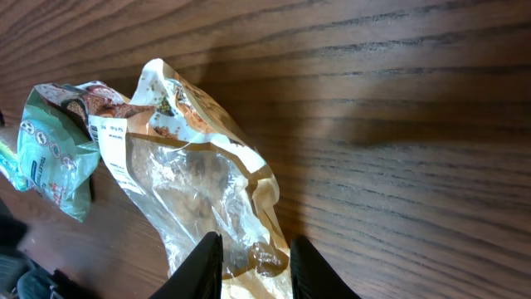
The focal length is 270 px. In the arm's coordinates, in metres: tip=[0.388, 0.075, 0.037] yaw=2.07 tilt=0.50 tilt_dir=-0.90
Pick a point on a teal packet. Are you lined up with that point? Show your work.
Teal packet: pixel (58, 154)
Spot straight below the gripper: (307, 182)
Offset right in the picture ~ -0.199 m
Offset up in the picture ~ -0.031 m (measured in the arm's xy plane; from this camera angle, the point appears above the landing spot)
Picture right, in the arm's axes = (cos(yaw), sin(yaw)) = (cos(2.07), sin(2.07)) = (-0.479, 0.878)
Picture up, in the arm's axes = (-sin(yaw), cos(yaw)) = (-0.878, -0.479)
Move = offset right * picture right + offset up * picture up = -0.199 * (-0.479, 0.878) + (-0.031) * (-0.878, -0.479) = (0.123, -0.160) m
New position = tip + move = (0.388, 0.075) + (0.123, -0.160) = (0.511, -0.085) m
Distance to move = sqrt(0.123**2 + (-0.160)**2) = 0.202 m
Lined up (within 0.02 m)? 0.202 >= 0.02, so no
